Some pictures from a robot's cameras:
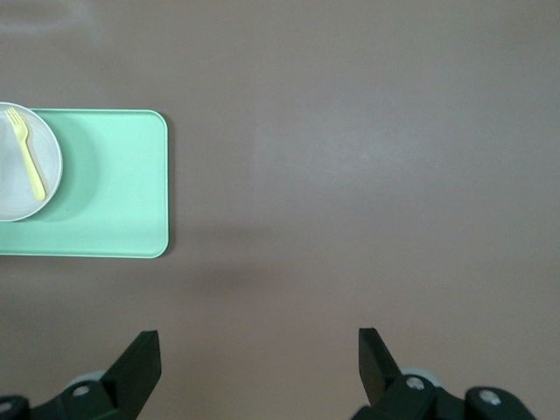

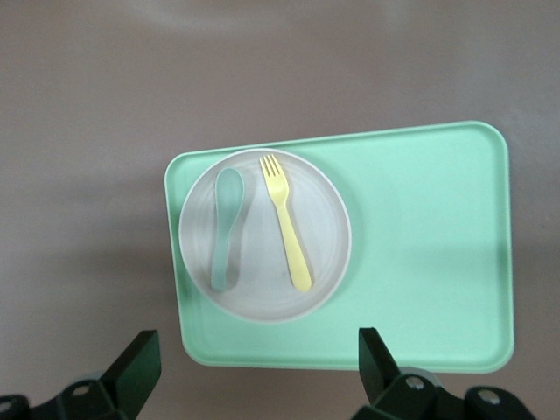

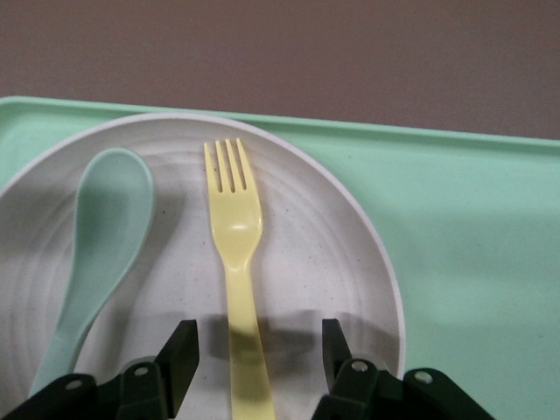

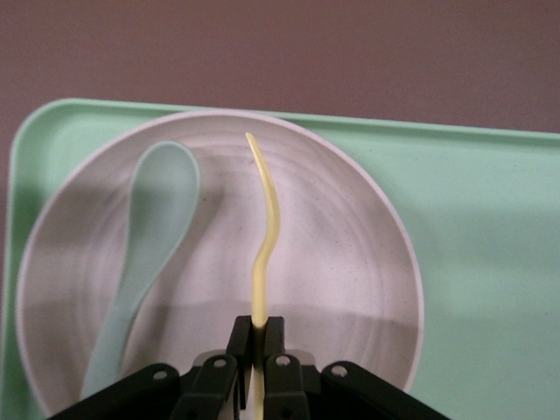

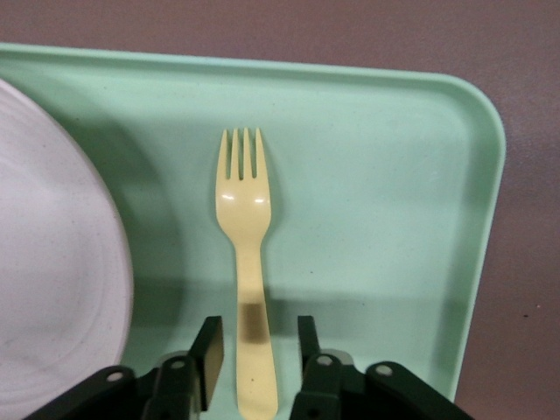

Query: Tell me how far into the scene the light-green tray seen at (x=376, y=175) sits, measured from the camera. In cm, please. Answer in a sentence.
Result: The camera is 16.5 centimeters from the light-green tray seen at (x=376, y=175).
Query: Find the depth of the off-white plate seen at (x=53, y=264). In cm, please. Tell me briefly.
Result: 18.1 centimeters, roughly.
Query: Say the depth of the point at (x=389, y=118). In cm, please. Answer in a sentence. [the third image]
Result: It's roughly 17.8 centimeters from the lens.
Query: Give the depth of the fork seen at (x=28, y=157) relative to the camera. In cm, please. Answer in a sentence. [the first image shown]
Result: Its depth is about 60.9 centimeters.
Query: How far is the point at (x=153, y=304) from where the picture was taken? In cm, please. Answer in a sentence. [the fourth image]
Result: It's 18.6 centimeters away.
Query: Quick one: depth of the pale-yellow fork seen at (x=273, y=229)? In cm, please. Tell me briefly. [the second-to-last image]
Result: About 18.6 centimeters from the camera.
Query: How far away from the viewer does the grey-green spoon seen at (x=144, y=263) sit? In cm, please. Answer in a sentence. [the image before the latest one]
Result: The camera is 17.2 centimeters from the grey-green spoon seen at (x=144, y=263).
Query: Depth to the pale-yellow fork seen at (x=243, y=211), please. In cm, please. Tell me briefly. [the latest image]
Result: Roughly 16.1 centimeters from the viewpoint.
